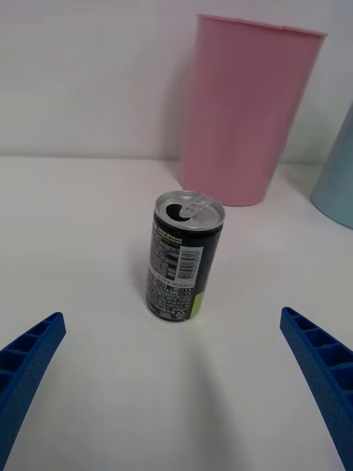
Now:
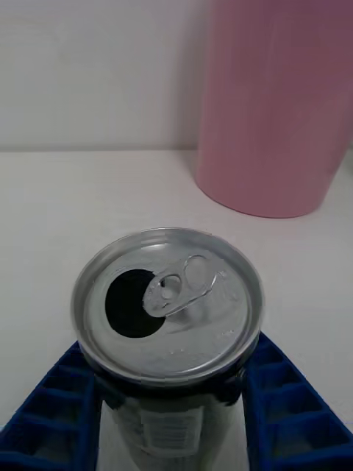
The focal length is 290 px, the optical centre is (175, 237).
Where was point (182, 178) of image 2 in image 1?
[169, 179]
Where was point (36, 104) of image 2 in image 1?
[61, 121]
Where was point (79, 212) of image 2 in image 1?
[100, 199]
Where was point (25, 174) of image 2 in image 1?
[52, 173]
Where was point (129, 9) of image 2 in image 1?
[135, 62]
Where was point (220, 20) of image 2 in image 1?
[200, 81]
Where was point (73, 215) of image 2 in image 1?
[97, 201]
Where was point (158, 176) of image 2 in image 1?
[152, 177]
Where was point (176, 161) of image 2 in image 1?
[164, 168]
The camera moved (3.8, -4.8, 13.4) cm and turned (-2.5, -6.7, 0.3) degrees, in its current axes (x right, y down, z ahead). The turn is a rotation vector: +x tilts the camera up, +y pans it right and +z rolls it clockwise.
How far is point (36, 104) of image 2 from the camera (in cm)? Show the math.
In image 1: (61, 121)
Lens distortion: small
Without the rotation = (61, 121) rotated by (2.5, 6.7, -0.3) degrees = (96, 111)
Shift in x = 96 - 36 = 60 px
Pixels from centre = 96 - 175 = -79 px
Depth = (focal length * move right - pixels from centre * move ahead) / shift = (290 * 3.8 - (-79) * 13.4) / 60 = (1102 - (-1058.6)) / 60 = 2160.6 / 60 = 36.0 cm
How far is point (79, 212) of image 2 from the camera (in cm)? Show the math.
In image 1: (100, 199)
Lens distortion: small
Without the rotation = (100, 199) rotated by (2.5, 6.7, -0.3) degrees = (135, 187)
Shift in x = 135 - 79 = 56 px
Pixels from centre = 135 - 175 = -40 px
Depth = (focal length * move right - pixels from centre * move ahead) / shift = (290 * 3.8 - (-40) * 13.4) / 56 = (1102 - (-536)) / 56 = 1638 / 56 = 29.2 cm
